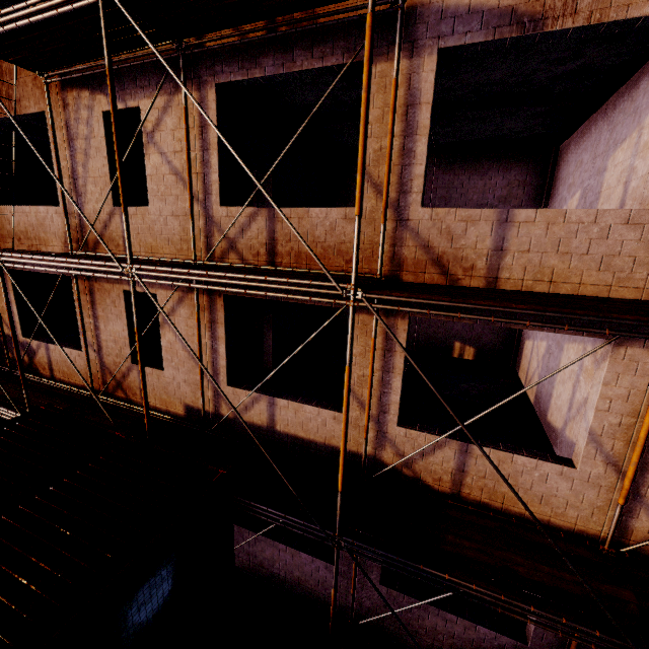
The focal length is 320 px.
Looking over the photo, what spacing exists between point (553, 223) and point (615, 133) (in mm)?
4055

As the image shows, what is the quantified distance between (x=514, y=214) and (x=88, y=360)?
10655 millimetres

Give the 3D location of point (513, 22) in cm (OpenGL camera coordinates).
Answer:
(254, 405, -436)

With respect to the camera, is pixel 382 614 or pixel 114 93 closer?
pixel 114 93

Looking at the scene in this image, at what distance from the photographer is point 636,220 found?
434cm

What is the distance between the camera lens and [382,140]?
5270 millimetres

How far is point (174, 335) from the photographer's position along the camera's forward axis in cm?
795

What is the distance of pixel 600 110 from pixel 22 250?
582 inches

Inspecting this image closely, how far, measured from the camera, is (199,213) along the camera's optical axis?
6898 mm

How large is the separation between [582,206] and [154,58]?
32.4ft

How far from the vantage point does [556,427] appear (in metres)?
7.55

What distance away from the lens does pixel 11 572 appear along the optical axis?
3650mm

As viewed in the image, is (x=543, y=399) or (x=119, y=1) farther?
(x=543, y=399)

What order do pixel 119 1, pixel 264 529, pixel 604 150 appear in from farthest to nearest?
pixel 264 529 > pixel 604 150 > pixel 119 1

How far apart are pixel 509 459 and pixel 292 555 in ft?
19.1

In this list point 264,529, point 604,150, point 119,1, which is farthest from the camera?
point 264,529

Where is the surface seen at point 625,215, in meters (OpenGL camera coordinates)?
(4.05, 1.47, -4.37)

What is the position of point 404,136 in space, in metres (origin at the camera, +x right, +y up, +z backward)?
(1.26, 2.98, -5.14)

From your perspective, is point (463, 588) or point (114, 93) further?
point (114, 93)

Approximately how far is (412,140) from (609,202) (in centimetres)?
446

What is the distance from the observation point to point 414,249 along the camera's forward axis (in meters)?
5.46

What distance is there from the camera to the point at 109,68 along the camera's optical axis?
15.8ft

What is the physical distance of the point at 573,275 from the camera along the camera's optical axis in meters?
4.73
